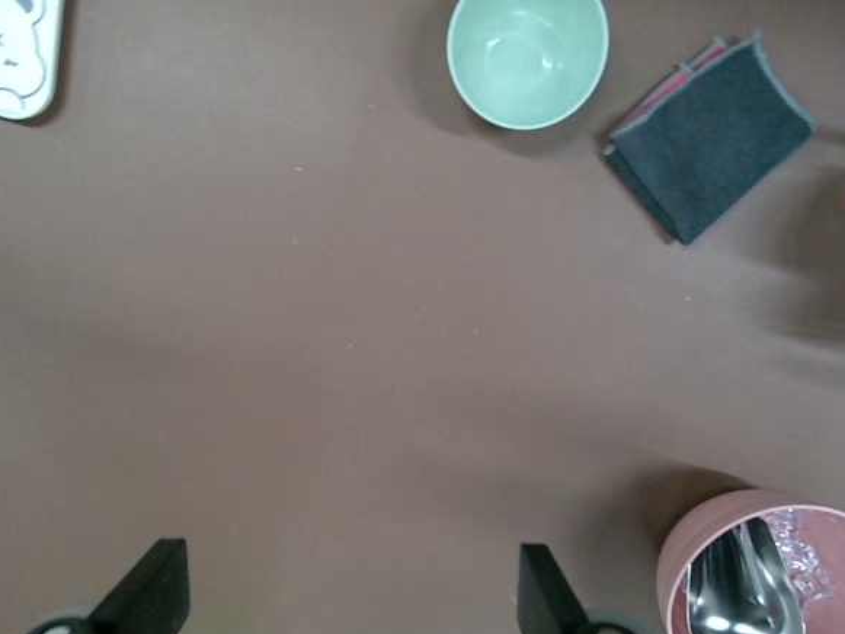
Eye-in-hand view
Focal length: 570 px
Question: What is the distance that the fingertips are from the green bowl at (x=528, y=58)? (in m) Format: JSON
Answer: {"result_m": 0.438}

